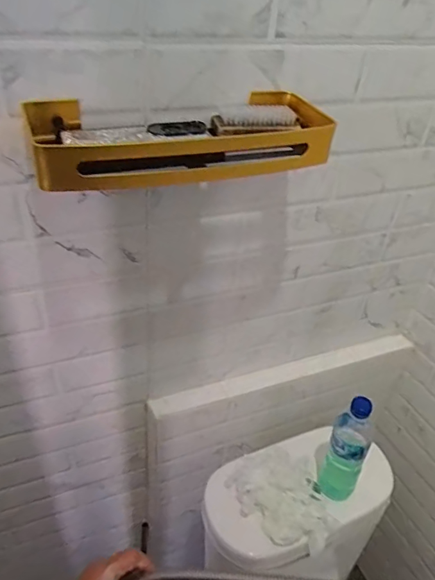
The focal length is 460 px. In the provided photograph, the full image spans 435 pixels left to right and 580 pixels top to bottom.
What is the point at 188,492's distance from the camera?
1036 millimetres

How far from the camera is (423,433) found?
108.2 cm

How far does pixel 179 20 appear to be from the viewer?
0.493m

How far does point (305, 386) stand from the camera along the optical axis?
96.5 centimetres

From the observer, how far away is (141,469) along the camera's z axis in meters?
1.001

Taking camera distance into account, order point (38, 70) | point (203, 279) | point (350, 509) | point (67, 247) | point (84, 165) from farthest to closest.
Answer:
point (350, 509) → point (203, 279) → point (67, 247) → point (38, 70) → point (84, 165)

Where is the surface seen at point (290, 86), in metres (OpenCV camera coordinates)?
(0.093, -0.258, 0.590)

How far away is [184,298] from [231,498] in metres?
0.374

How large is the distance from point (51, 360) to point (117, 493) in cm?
46.4

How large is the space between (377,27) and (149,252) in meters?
0.415

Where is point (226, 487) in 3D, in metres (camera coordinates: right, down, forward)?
(0.016, 0.360, 0.848)

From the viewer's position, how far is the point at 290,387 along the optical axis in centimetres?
95.1

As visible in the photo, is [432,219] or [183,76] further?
[432,219]

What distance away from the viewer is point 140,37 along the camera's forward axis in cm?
48.9

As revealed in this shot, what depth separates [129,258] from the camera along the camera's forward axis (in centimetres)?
65.8

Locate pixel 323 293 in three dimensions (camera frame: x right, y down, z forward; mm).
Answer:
(199, 7, 869)

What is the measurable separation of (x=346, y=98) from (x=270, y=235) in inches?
8.72

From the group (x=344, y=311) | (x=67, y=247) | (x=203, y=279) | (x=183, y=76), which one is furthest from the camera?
(x=344, y=311)

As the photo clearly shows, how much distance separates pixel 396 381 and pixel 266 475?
486 mm

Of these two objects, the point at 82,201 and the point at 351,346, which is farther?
the point at 351,346

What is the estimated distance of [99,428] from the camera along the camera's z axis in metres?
0.858

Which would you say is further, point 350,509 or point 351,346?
point 351,346

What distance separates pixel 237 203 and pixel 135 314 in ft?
0.768
